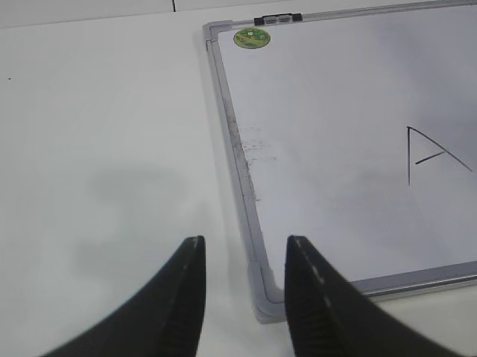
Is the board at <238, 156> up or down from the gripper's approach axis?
down
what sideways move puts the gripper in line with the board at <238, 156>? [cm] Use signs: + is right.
-0.4
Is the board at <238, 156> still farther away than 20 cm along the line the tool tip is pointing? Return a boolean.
true
